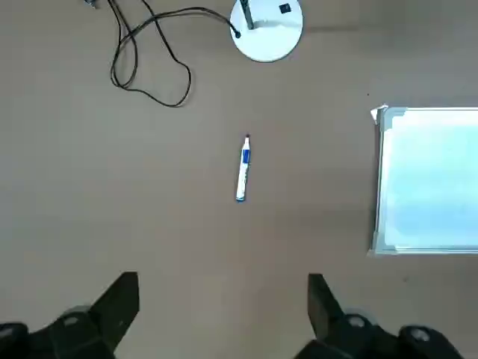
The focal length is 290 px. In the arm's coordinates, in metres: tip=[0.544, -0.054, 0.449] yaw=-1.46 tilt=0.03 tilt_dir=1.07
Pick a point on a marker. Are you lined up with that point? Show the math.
Marker: at (246, 147)
Where the gripper would land: (245, 184)
Offset right in the image ≈ 0.003 m
Offset up in the image ≈ 0.076 m
Image right, in the arm's axes = (cos(yaw), sin(yaw)) = (cos(-1.46), sin(-1.46)) = (0.111, -0.994)
Image up, in the arm's axes = (-sin(yaw), cos(yaw)) = (0.994, 0.111)
Move = offset right × image right + offset up × image up = 0.003 × (0.111, -0.994) + 0.076 × (0.994, 0.111) = (0.076, 0.005) m
Target = tip + move = (0.544, -0.054) + (0.076, 0.005) = (0.620, -0.049) m
Length of the move = √(0.076² + 0.005²) = 0.076 m
Lined up (within 0.02 m)? 0.076 ≥ 0.02, so no
